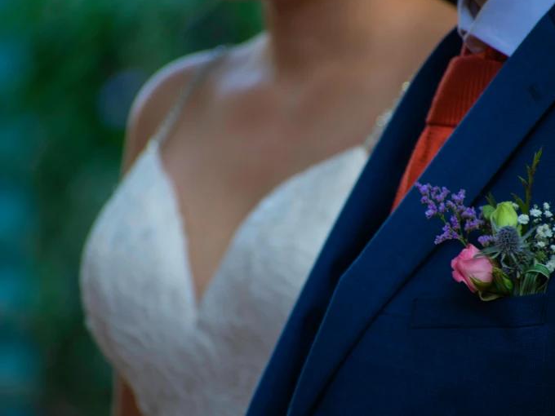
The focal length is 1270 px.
Input: Can the hand, opened 2.2 centimetres, get around the pink rose?
Output: no
Input: How far off is the orange tie @ (450, 108) from the boutonniere @ (501, 240)?
Output: approximately 20.6 centimetres
Input: Quick one: the orange tie or the pink rose, which is farther out from the camera?
Output: the orange tie
Input: how far between the pink rose @ (472, 267) and the suit breast pocket @ (477, 312)
Output: approximately 4.3 centimetres
